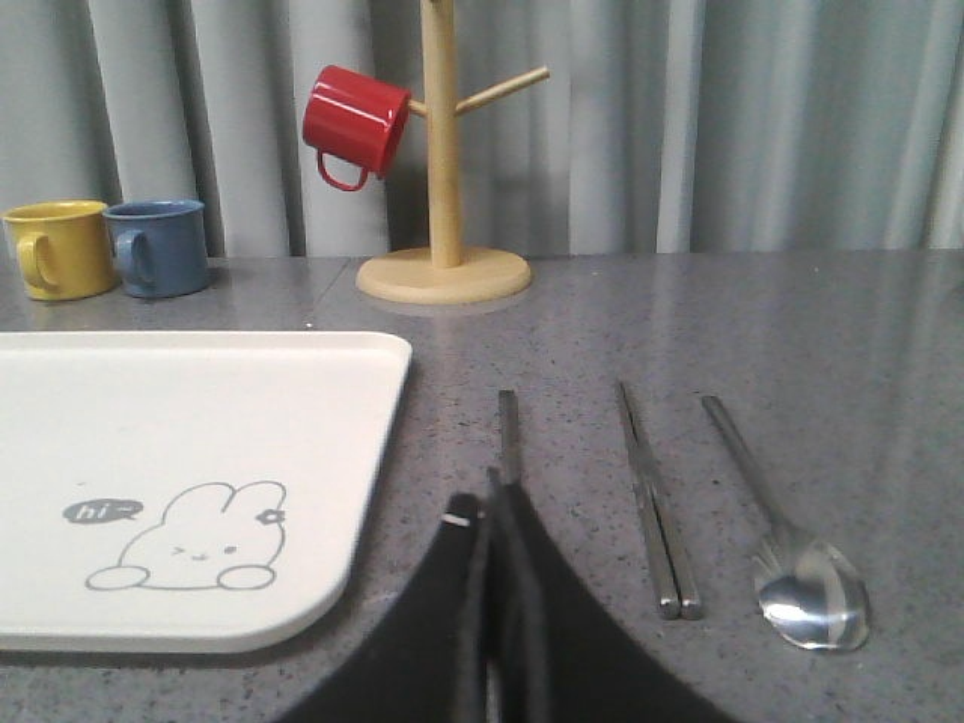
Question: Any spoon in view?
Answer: yep

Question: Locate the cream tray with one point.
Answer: (198, 454)

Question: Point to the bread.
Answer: I can't find the bread in this picture.

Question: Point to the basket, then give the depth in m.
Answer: I don't see the basket anywhere in the frame.

